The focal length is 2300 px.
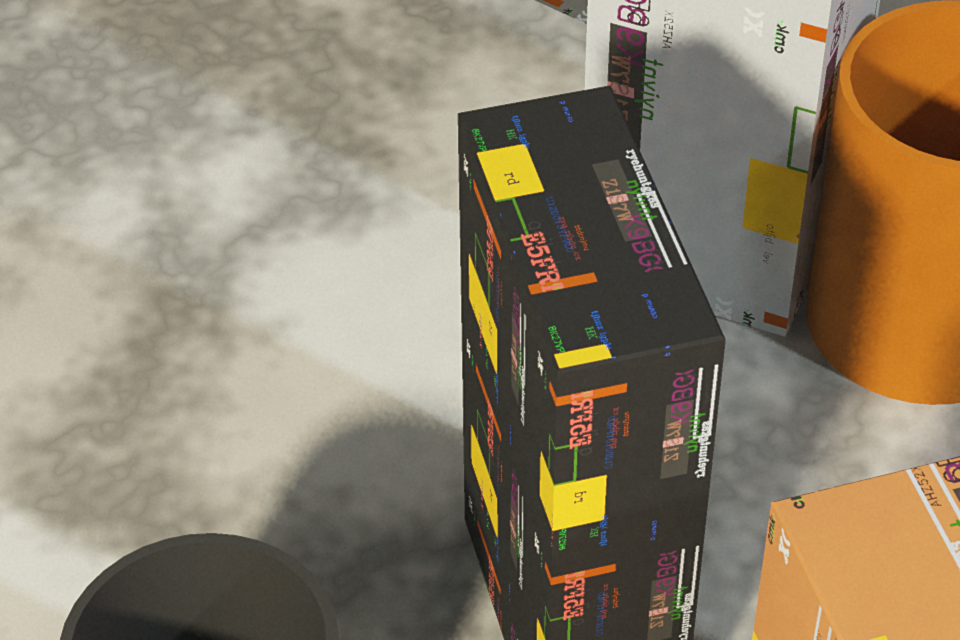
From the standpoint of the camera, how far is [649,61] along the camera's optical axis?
0.684 metres

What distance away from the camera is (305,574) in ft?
1.896

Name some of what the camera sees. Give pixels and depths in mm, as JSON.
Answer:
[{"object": "box", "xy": [581, 376], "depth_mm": 517}]

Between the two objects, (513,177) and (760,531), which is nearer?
(513,177)

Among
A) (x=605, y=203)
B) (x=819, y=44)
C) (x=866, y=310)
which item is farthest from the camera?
(x=866, y=310)

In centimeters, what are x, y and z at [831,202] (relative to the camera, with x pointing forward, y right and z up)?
(70.0, 10.7, 3.6)

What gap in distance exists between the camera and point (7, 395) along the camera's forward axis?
28.71 inches

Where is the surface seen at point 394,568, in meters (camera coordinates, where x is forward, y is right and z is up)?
(0.682, -0.025, -0.074)

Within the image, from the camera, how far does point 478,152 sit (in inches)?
22.11

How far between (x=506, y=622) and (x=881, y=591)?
176 mm

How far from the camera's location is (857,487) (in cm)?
51.8

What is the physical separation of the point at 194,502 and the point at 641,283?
0.717 feet

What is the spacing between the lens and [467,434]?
0.656 m

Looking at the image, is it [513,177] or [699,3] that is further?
[699,3]

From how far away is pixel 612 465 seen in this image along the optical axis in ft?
1.783

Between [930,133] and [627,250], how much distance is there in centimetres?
23.0

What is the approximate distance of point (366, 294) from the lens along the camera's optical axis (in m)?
0.758

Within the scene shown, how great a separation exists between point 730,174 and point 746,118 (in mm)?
24
